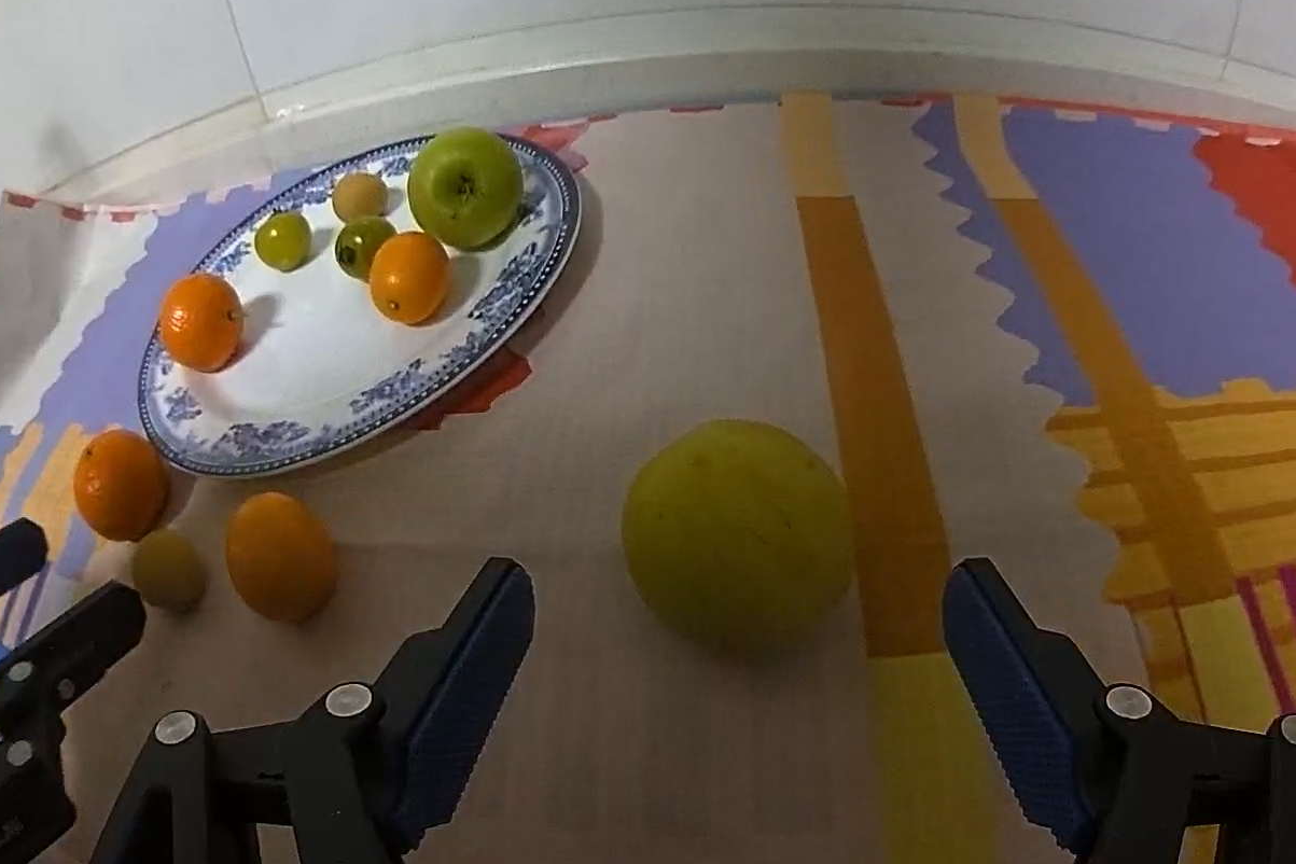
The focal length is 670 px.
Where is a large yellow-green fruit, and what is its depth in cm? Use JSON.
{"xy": [737, 542], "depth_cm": 12.1}
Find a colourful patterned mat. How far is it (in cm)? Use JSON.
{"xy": [1212, 289], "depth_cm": 22.9}
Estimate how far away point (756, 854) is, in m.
0.113
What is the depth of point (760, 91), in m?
0.309
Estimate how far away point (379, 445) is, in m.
0.192
